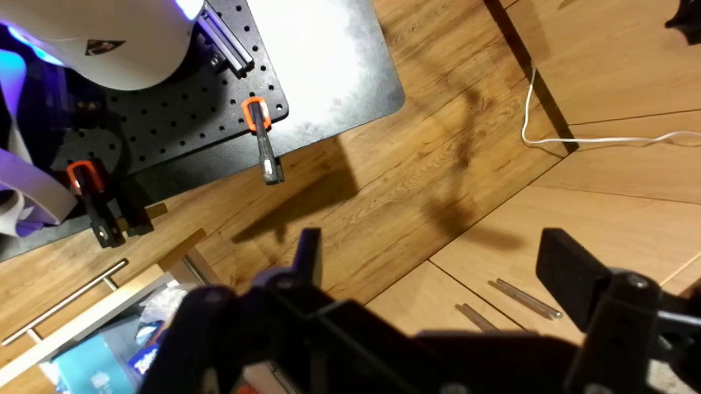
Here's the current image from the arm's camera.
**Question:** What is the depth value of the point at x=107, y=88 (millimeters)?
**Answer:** 499 millimeters

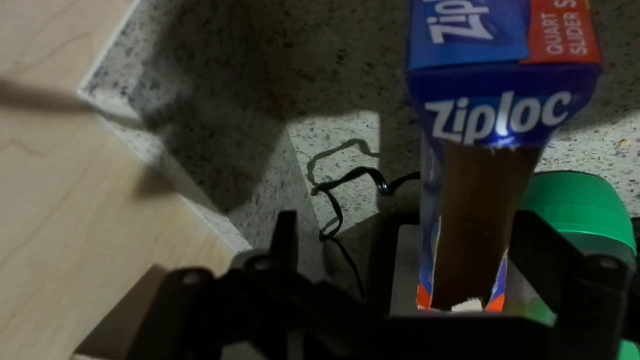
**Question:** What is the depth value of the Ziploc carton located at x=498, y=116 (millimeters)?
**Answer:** 132 millimeters

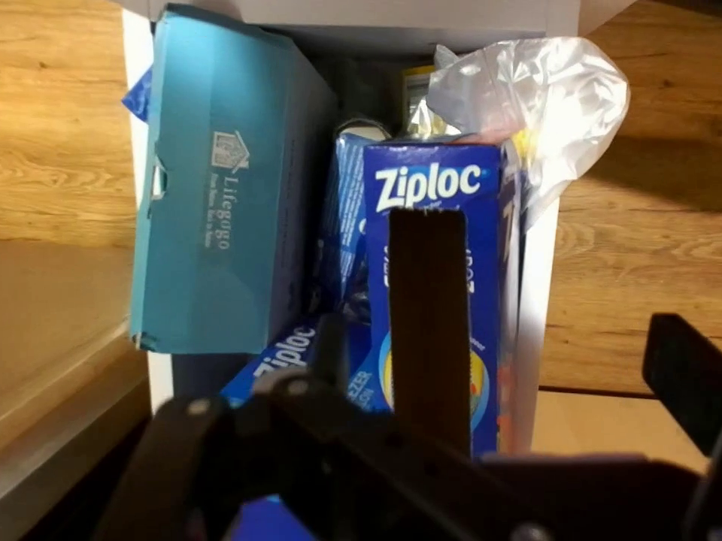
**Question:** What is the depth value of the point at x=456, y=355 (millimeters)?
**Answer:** 248 millimeters

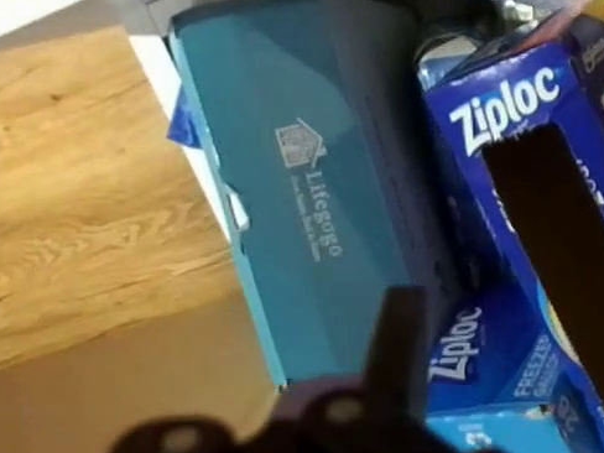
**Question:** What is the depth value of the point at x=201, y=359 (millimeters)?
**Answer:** 910 millimeters

